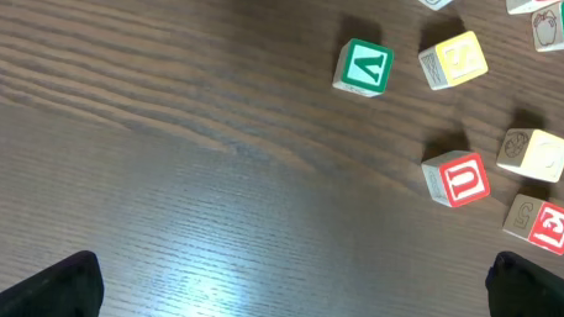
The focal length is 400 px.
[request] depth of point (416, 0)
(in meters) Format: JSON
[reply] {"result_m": 0.287}
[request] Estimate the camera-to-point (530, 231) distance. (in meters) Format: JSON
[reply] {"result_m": 0.276}
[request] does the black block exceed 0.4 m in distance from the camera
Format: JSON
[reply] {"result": null}
